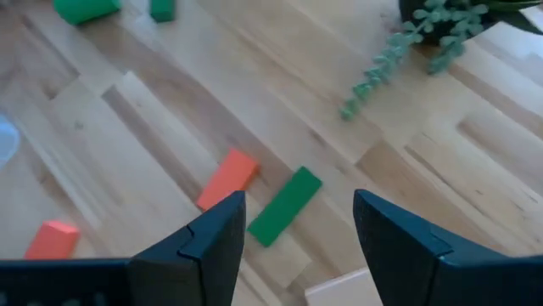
Should someone push the red-orange bar at (x=57, y=236) leftward, as the camera sees it, to bring it within the gripper's reach? Answer: no
In a left-right flipped copy of this picture, which side would the green bar at (x=72, y=14) be on relative to the green block at (x=274, y=219), left or right? Answer: right
Measuring the red-orange bar at (x=57, y=236)'s sideways offset from the gripper along the camera's right-to-left axis, is it positive or negative? Answer: positive
If we keep only the pixel columns to the left of the green block at (x=274, y=219)'s center, is the green bar at (x=72, y=14)'s center kept? Answer: yes
Looking from the bottom of the picture upward, is the red-orange bar at (x=57, y=236) seen later than the green bar at (x=72, y=14)? Answer: no
